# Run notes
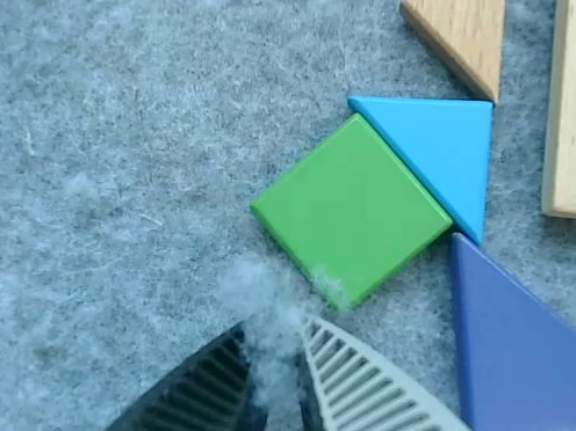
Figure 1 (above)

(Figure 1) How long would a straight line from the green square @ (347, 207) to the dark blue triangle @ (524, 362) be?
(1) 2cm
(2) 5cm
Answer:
(2)
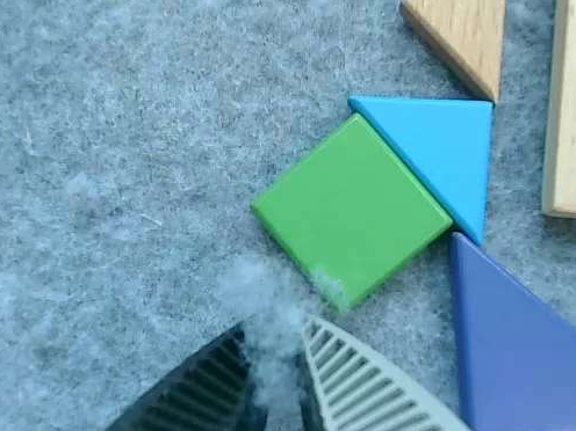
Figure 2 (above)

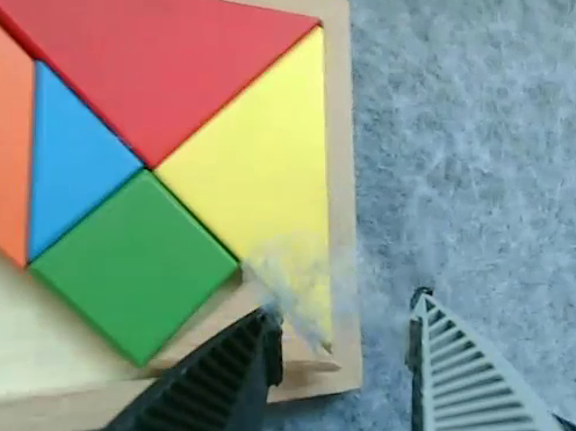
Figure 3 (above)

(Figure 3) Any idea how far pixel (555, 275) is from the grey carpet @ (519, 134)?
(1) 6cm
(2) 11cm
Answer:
(1)
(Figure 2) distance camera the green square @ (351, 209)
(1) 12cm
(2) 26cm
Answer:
(1)
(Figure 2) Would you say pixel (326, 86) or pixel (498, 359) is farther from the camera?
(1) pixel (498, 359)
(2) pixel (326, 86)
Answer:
(2)
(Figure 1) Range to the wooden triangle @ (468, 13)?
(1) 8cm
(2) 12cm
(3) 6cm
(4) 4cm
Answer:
(2)
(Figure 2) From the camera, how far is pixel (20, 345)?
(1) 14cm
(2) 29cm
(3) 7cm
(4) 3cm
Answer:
(1)
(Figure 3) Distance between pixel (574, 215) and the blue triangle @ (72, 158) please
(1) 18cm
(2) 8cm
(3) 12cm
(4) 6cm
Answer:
(1)
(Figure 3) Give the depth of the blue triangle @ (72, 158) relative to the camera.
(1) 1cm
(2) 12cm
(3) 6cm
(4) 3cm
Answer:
(2)
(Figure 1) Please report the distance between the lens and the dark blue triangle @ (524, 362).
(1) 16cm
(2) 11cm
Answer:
(2)
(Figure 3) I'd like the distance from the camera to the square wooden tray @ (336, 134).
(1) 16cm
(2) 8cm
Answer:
(1)
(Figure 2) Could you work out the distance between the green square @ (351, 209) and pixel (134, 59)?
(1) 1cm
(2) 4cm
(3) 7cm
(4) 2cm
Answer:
(3)
